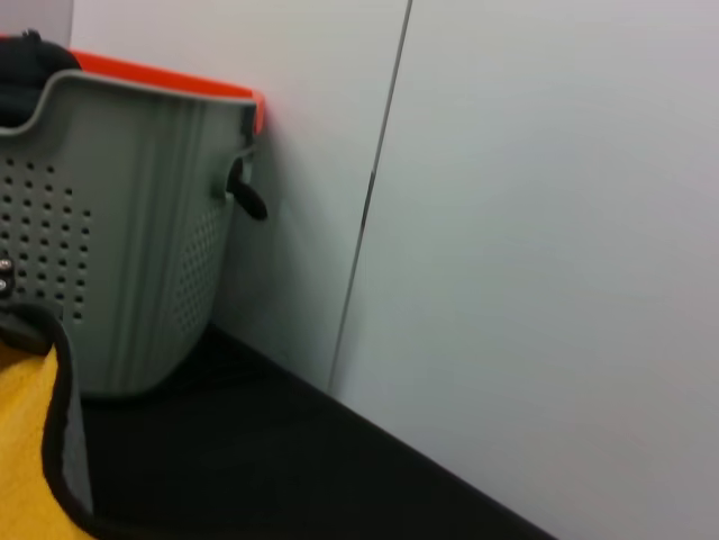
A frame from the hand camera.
depth reading for the point at 11,258:
38.4 cm
the point at 606,47 camera range:
43.6 cm
measured distance the point at 147,470 to the point at 638,147:
35.4 cm
